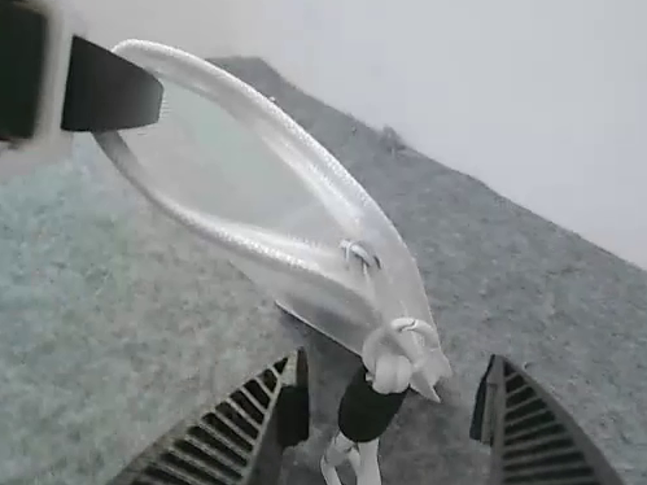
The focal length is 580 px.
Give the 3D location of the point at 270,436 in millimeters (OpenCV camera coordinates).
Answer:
(-9, 35, 105)

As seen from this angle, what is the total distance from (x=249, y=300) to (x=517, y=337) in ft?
0.53

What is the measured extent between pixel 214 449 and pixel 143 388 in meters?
0.22

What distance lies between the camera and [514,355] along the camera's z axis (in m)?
0.33

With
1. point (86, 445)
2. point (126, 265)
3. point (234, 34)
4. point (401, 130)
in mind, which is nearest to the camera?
point (86, 445)

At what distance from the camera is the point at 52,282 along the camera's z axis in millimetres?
348

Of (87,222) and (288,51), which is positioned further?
(288,51)

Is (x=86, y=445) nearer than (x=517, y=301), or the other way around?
(x=86, y=445)

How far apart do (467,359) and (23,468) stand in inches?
8.78

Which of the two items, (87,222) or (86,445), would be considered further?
(87,222)

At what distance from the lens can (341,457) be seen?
26.9cm

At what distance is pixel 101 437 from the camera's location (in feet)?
0.91

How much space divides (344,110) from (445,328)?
0.958 ft

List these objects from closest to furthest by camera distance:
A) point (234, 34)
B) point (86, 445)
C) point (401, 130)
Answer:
point (86, 445)
point (401, 130)
point (234, 34)

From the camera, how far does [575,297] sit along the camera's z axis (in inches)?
14.68

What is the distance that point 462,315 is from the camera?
352 millimetres

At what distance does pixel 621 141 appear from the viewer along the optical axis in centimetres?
39.3

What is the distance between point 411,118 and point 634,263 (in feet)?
0.71

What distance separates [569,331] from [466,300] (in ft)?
0.21

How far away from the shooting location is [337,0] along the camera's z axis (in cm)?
56.8

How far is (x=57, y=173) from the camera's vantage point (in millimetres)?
433

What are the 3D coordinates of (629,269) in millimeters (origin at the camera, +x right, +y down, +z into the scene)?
(216, 19, 402)

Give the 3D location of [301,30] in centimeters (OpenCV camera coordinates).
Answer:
(-2.2, -21.8, 60.7)
